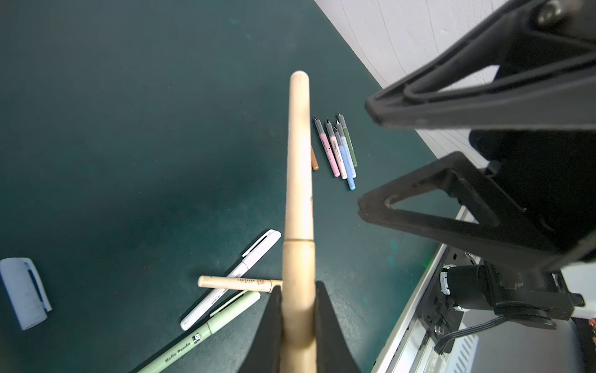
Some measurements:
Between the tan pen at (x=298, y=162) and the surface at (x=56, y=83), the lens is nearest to the tan pen at (x=298, y=162).
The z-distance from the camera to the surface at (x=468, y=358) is 0.33 m.
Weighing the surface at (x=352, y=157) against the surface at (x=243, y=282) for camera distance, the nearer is the surface at (x=243, y=282).
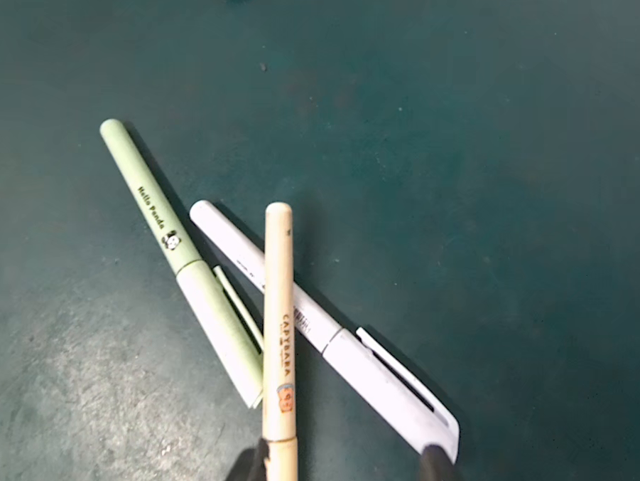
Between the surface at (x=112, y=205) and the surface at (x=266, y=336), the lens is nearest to the surface at (x=266, y=336).
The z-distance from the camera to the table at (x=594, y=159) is 0.20 m.
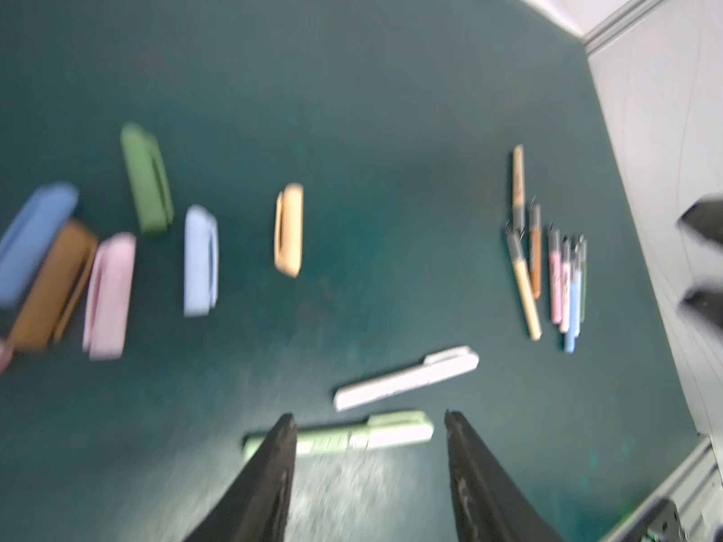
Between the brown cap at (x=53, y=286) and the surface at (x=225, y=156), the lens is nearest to the brown cap at (x=53, y=286).
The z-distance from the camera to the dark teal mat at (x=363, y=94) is 0.29 m.
